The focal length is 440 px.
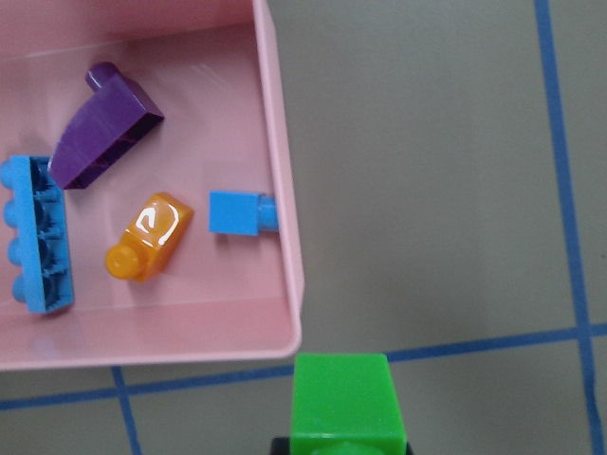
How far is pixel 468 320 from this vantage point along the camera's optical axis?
13.75 inches

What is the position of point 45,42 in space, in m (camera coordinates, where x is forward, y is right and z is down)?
(0.348, -0.207, -0.147)

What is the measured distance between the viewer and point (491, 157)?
333 mm

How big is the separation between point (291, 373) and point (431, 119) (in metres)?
0.237

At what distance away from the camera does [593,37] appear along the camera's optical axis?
31.5cm

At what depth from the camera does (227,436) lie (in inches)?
15.29

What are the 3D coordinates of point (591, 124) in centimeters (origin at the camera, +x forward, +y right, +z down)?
(32.2, 21.1, -7.5)

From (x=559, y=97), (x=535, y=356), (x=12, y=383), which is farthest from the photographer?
(x=12, y=383)

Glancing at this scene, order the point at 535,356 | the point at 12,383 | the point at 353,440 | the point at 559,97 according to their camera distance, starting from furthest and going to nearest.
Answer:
the point at 12,383
the point at 535,356
the point at 559,97
the point at 353,440

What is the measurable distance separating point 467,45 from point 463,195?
0.112 meters

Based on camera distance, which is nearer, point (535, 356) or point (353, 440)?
point (353, 440)

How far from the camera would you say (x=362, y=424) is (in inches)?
4.70

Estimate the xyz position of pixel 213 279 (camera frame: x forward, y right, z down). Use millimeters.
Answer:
(373, -77, 45)

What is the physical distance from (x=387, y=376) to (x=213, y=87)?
11.29 inches

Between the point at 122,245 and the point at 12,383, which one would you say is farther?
the point at 12,383

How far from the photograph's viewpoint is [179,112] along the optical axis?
0.358 meters

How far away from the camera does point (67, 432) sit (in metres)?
0.409

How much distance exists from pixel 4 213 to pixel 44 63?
0.131 metres

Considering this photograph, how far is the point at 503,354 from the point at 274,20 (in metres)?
0.319

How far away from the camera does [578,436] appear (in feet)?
1.144

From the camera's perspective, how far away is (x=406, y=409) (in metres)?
0.364

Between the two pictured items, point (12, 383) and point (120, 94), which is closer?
point (120, 94)
